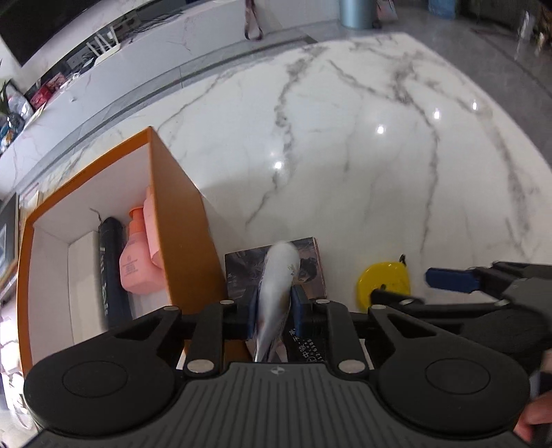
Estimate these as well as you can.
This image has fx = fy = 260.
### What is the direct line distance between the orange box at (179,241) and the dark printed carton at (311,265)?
11.0 centimeters

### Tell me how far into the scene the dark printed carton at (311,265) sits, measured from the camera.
21.8 centimeters

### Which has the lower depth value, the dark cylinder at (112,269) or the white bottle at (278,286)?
the white bottle

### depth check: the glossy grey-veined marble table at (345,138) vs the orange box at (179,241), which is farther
the glossy grey-veined marble table

